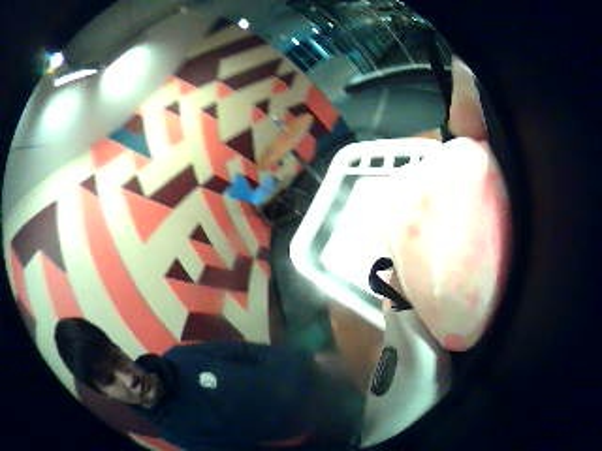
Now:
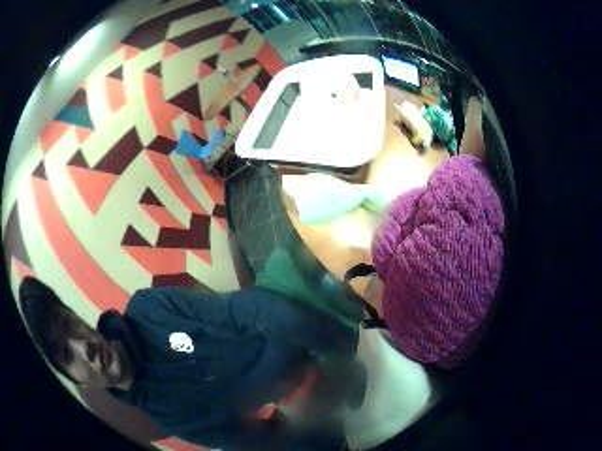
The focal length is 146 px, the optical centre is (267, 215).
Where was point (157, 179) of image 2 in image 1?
[208, 217]
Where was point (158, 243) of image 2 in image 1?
[201, 280]
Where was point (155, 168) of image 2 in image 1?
[207, 205]
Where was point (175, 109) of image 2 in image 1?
[231, 152]
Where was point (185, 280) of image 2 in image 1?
[219, 321]
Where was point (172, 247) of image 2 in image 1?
[213, 286]
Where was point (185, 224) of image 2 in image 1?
[228, 265]
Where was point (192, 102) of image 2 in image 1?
[247, 146]
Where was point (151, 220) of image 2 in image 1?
[197, 257]
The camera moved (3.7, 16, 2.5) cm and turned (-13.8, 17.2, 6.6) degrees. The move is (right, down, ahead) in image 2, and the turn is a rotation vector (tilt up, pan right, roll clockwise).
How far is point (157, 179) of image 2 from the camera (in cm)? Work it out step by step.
Same point in image 1: (208, 217)
Lens distortion: too large to triangulate
Estimated depth ≈ 131.3 cm
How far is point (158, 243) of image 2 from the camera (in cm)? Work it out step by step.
Same point in image 1: (201, 280)
Lens distortion: too large to triangulate
Estimated depth ≈ 100.5 cm
